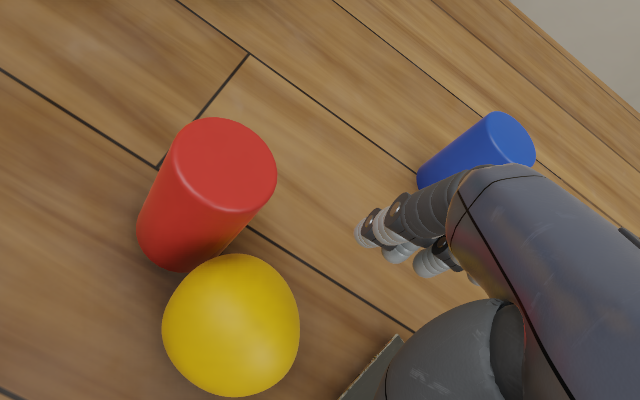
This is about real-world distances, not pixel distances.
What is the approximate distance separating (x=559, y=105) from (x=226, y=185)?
56.5 cm

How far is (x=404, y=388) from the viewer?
10.1cm

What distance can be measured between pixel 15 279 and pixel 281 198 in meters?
0.163

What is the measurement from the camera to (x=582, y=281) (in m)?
0.082

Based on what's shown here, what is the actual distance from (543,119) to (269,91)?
0.384 meters

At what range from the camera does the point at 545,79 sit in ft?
2.116

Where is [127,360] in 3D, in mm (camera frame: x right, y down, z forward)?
(-97, 81, 238)

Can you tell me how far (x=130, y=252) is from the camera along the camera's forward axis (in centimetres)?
26.3

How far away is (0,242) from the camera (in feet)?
0.768

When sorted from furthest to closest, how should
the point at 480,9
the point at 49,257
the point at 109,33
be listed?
the point at 480,9 → the point at 109,33 → the point at 49,257

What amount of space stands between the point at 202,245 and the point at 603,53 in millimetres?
1883

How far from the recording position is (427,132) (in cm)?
45.4

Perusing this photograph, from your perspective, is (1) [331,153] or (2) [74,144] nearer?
(2) [74,144]

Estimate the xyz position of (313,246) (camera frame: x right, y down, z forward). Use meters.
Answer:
(-0.004, 0.032, 0.327)

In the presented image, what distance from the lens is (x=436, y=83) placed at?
50.2 cm

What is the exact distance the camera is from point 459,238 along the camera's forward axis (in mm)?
121

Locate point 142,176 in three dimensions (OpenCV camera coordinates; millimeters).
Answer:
(-108, -14, 287)

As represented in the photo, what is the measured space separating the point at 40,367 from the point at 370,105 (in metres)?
0.319

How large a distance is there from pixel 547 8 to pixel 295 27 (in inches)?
60.90

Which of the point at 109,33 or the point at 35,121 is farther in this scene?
the point at 109,33

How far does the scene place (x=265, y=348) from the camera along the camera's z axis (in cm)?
20.9

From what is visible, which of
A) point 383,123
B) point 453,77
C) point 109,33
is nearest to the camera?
point 109,33
